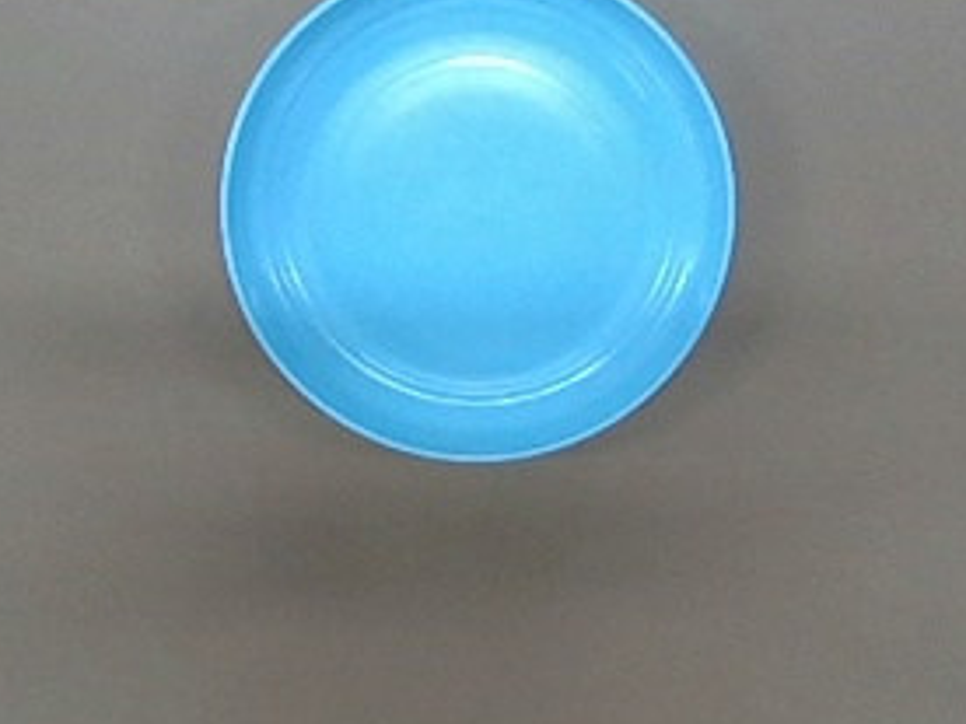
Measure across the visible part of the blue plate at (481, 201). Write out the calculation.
Physical span ≈ 19.7 cm
Edges: (222, 206), (736, 206)
Apparent span = 736 - 222 = 514 px
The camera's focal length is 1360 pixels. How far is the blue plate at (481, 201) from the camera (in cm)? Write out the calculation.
Depth = focal length * physical span / apparent span = 1360 * 19.7 / 514 = 52.1 cm
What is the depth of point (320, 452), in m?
0.57
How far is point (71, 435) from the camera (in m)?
0.56
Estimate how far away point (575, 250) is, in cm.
54.0
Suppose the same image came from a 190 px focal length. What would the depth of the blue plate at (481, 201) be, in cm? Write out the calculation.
Depth = focal length * physical span / apparent span = 190 * 19.7 / 514 = 7.3 cm
